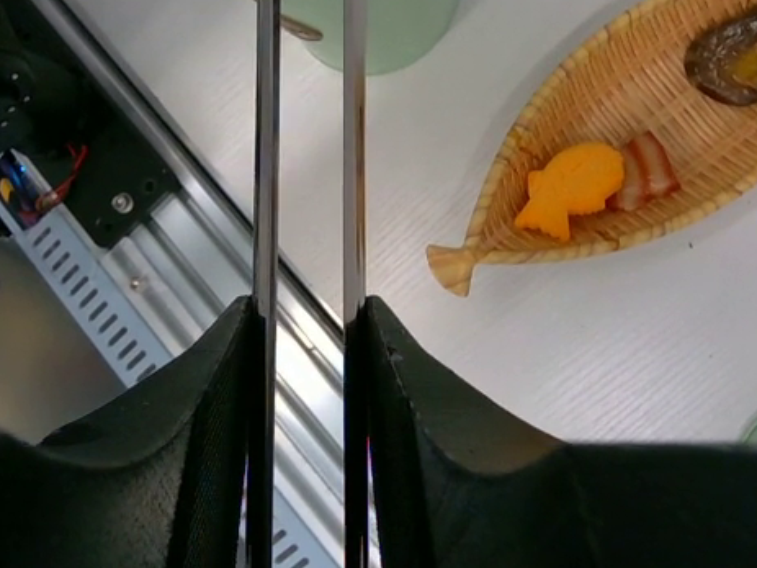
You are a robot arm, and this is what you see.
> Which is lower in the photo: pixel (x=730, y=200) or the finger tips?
The finger tips
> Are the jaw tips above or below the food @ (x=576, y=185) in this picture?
Below
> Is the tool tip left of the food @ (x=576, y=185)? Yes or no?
Yes
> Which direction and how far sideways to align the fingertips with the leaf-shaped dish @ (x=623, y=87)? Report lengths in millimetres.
Right by 168mm
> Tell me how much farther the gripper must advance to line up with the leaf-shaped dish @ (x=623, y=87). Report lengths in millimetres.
About 195mm
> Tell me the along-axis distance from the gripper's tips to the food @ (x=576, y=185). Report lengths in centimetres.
About 14.2cm
